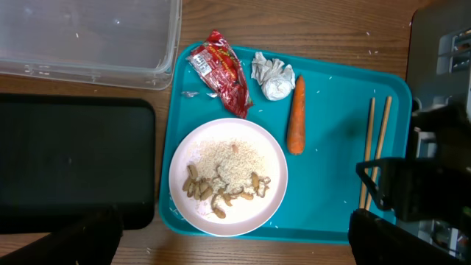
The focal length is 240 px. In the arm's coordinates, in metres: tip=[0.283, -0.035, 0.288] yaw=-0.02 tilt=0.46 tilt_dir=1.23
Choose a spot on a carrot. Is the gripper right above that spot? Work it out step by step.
Carrot: pixel (296, 127)
Spot straight below the gripper: (206, 150)
Error right in the image ≈ 0.143 m
Error up in the image ≈ 0.038 m
Image right, in the arm's axes = (cos(yaw), sin(yaw)) = (cos(-0.02), sin(-0.02)) = (1.000, -0.020)
Image up, in the arm's axes = (-sin(yaw), cos(yaw)) = (0.020, 1.000)
Move = error right × image right + error up × image up = 0.143 × (1.000, -0.020) + 0.038 × (0.020, 1.000) = (0.144, 0.035) m
Target = tip + move = (0.283, -0.035) + (0.144, 0.035) = (0.427, 0.000) m
Distance to move = √(0.144² + 0.035²) = 0.148 m
Lined up (within 0.02 m)? 0.148 ≥ 0.02, so no
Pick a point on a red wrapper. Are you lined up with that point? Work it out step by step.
Red wrapper: pixel (213, 59)
Spot straight below the gripper: (206, 150)
Error right in the image ≈ 0.009 m
Error up in the image ≈ 0.141 m
Image right, in the arm's axes = (cos(yaw), sin(yaw)) = (cos(-0.02), sin(-0.02)) = (1.000, -0.020)
Image up, in the arm's axes = (-sin(yaw), cos(yaw)) = (0.020, 1.000)
Move = error right × image right + error up × image up = 0.009 × (1.000, -0.020) + 0.141 × (0.020, 1.000) = (0.012, 0.141) m
Target = tip + move = (0.283, -0.035) + (0.012, 0.141) = (0.295, 0.106) m
Distance to move = √(0.012² + 0.141²) = 0.142 m
Lined up (within 0.02 m)? 0.142 ≥ 0.02, so no
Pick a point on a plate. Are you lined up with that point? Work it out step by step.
Plate: pixel (251, 213)
Spot straight below the gripper: (206, 150)
Error right in the image ≈ 0.074 m
Error up in the image ≈ -0.103 m
Image right, in the arm's axes = (cos(yaw), sin(yaw)) = (cos(-0.02), sin(-0.02)) = (1.000, -0.020)
Image up, in the arm's axes = (-sin(yaw), cos(yaw)) = (0.020, 1.000)
Move = error right × image right + error up × image up = 0.074 × (1.000, -0.020) + (-0.103) × (0.020, 1.000) = (0.072, -0.104) m
Target = tip + move = (0.283, -0.035) + (0.072, -0.104) = (0.355, -0.139) m
Distance to move = √(0.072² + (-0.104)²) = 0.126 m
Lined up (within 0.02 m)? 0.126 ≥ 0.02, so no
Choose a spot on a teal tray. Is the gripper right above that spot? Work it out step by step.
Teal tray: pixel (311, 217)
Spot straight below the gripper: (206, 150)
Error right in the image ≈ 0.183 m
Error up in the image ≈ -0.117 m
Image right, in the arm's axes = (cos(yaw), sin(yaw)) = (cos(-0.02), sin(-0.02)) = (1.000, -0.020)
Image up, in the arm's axes = (-sin(yaw), cos(yaw)) = (0.020, 1.000)
Move = error right × image right + error up × image up = 0.183 × (1.000, -0.020) + (-0.117) × (0.020, 1.000) = (0.181, -0.121) m
Target = tip + move = (0.283, -0.035) + (0.181, -0.121) = (0.464, -0.156) m
Distance to move = √(0.181² + (-0.121)²) = 0.218 m
Lined up (within 0.02 m)? 0.218 ≥ 0.02, so no
